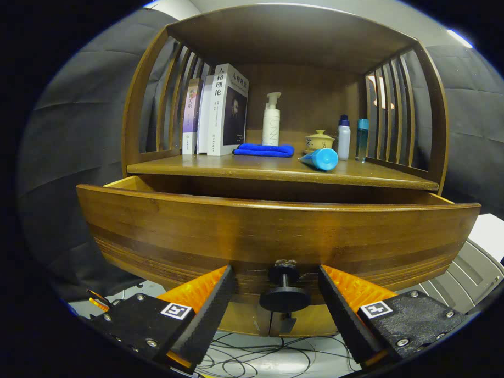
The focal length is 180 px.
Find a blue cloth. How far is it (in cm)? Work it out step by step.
Pixel: (283, 151)
Endpoints: (234, 149), (294, 151)
Span in the image = sqrt((294 - 234)^2 + (151 - 149)^2) = 60 px
Real span: about 14.1 cm
Distance = focal length * real span / span in the image = 180 * 14.1 / 60 = 42.3 cm
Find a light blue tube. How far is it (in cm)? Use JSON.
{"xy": [322, 158], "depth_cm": 22.6}
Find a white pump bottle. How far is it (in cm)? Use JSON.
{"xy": [271, 115], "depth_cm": 43.2}
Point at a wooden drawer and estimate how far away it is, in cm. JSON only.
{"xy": [178, 225], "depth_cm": 13.5}
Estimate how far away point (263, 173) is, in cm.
22.6
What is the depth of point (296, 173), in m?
0.22
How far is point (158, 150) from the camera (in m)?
0.32
